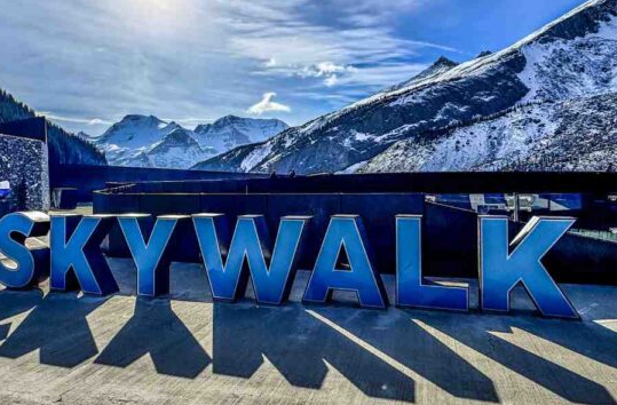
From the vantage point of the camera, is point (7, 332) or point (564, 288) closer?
point (7, 332)

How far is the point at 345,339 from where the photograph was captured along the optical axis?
6.65m

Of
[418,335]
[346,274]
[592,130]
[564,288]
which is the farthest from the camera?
[592,130]

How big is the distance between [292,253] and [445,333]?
3.04 metres

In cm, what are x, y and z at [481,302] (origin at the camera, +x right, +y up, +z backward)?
(312, -180, -808)

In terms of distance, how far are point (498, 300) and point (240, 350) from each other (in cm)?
473

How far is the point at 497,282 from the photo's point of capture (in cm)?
800

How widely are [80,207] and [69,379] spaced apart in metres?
30.0

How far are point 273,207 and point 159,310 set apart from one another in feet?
14.8

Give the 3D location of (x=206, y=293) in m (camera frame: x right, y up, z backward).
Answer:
(-2.23, -1.96, -9.32)

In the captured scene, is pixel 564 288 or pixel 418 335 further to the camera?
pixel 564 288

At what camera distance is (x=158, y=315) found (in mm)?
7800

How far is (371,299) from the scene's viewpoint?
8154 mm

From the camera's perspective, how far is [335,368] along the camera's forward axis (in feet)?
18.4

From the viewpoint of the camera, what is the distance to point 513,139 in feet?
248

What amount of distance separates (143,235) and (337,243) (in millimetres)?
4323

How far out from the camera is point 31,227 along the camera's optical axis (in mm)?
9622

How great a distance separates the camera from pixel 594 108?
77.1 meters

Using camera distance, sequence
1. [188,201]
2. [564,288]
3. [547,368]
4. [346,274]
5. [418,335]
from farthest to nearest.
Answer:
[188,201] > [564,288] > [346,274] > [418,335] > [547,368]

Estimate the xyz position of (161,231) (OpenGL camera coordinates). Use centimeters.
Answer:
(-312, -61, -899)

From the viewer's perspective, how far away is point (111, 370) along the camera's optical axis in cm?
551

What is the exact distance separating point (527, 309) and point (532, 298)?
538mm

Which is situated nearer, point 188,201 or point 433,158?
point 188,201
